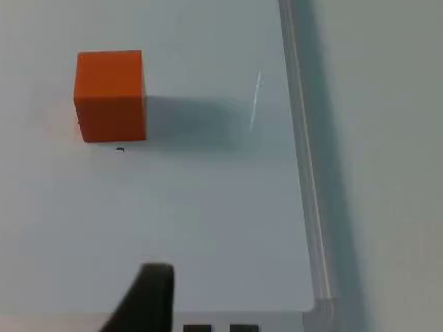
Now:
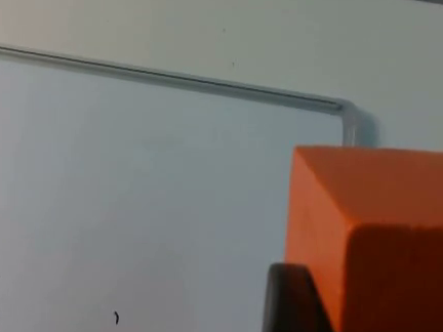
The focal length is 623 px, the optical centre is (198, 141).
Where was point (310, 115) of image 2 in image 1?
out of view
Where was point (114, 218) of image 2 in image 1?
[72, 61]
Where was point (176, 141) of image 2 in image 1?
[125, 4]
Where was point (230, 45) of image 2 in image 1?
out of view
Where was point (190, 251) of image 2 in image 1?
[145, 74]
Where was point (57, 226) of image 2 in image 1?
[19, 72]
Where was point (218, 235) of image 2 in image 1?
[171, 60]
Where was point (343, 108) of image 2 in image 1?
out of view
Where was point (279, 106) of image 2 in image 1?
out of view
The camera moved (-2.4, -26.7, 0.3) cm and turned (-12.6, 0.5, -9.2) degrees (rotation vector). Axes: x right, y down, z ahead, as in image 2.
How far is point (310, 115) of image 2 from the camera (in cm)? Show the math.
Match in image 1: out of view, so can't triangulate
Depth ~ 57.0 cm
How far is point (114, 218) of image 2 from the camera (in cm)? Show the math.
Match in image 1: (72, 61)
Lens distortion: small
Without the rotation = (72, 61) rotated by (12.6, -0.5, 9.2) degrees = (86, -106)
Disparity in y = -106 - 218 = -324 px
Pixels from centre = -106 - 141 = -247 px
Depth = (focal length * move down - pixels from centre * move ahead) / disparity = (623 * (-26.7) - (-247) * 0.3) / (-324) = (-16634.1 - (-74.1)) / (-324) = -16560 / (-324) = 51.1 cm
